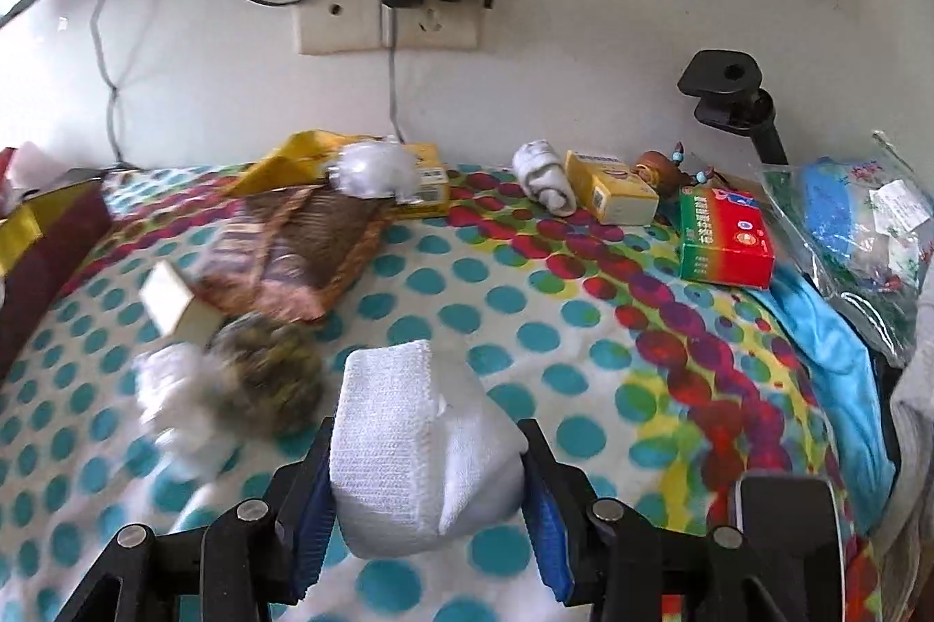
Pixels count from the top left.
Input: which one's actually smaller, the green-red box near column 727, row 236 or the folded white sock?
Output: the folded white sock
Input: Which way, up or down in the image, would the folded white sock have to slide to end up at the green-red box near column 727, row 236?
Output: up
Input: Say right or left: which way should the green-red box near column 727, row 236 move to be centred horizontally in this photo?
Output: left
